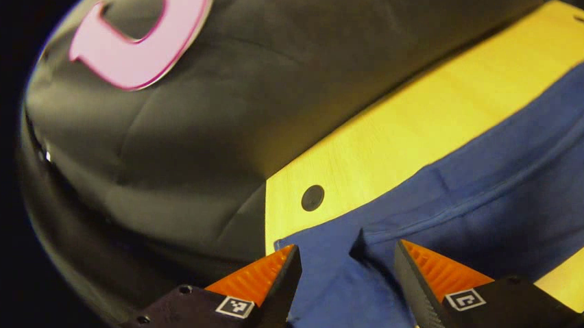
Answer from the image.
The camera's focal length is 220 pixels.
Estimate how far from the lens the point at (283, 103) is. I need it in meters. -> 0.345
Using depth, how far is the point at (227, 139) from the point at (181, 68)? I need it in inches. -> 6.6
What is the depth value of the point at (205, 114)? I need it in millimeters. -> 341
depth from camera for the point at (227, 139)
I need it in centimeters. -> 39.0
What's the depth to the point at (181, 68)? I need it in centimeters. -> 27.2
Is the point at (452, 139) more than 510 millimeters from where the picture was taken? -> Nope.
